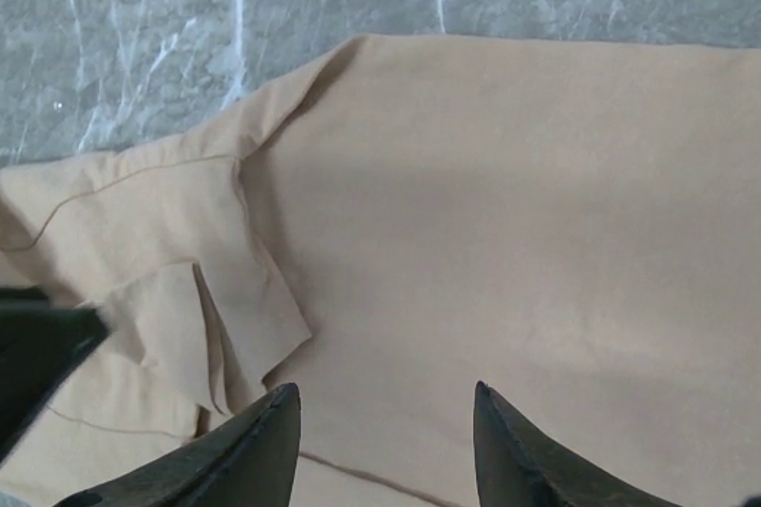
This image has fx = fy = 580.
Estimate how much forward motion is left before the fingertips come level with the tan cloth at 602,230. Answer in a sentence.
Moving straight along its axis, the tool tip reaches the level of the tan cloth at 602,230 after 9.4 cm.
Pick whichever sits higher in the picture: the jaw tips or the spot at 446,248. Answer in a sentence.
In the picture, the spot at 446,248 appears higher than the jaw tips.
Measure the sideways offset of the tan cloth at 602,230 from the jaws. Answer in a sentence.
The lateral offset of the tan cloth at 602,230 from the gripper fingertips is 8.3 cm right.
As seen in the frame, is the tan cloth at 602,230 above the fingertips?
Yes.
